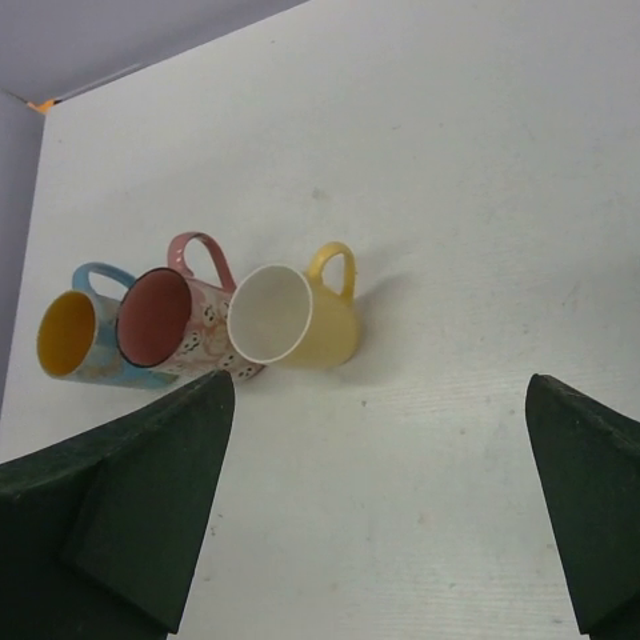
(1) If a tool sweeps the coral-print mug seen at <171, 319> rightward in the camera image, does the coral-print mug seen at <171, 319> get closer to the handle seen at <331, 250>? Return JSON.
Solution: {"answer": "yes"}
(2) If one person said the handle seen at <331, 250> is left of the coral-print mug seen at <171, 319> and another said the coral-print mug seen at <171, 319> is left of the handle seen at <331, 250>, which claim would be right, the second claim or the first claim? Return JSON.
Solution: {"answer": "the second claim"}
